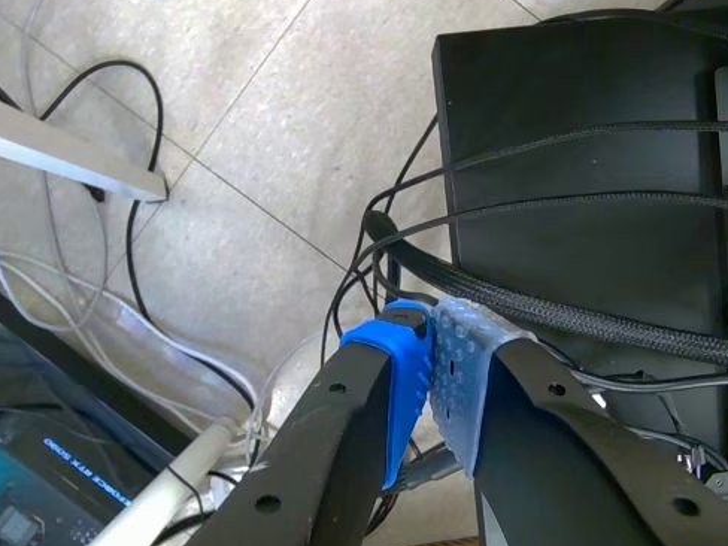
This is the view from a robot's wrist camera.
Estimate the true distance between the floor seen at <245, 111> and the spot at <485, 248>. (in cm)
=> 57.7
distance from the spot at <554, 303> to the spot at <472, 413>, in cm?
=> 22.8
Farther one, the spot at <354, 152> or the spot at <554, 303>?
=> spot at <354, 152>
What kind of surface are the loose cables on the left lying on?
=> A pale tiled floor
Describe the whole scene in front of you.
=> My two dark gripper fingers, one with a blue tip and one with a translucent, bumpy tip, are closed together above a pale tiled floor. Black and white cables run across the floor, and several black ones cross a flat black surface on the right. At the lower left is what looks like a computer with a glass panel, with glowing blue lettering inside that reads 'GeForce RTX 3090'.
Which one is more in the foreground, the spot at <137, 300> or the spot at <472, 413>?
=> spot at <472, 413>
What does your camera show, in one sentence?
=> It shows my closed gripper over a tiled floor strewn with black and white cables, with a flat black object on the right and what looks like a computer at the lower left.
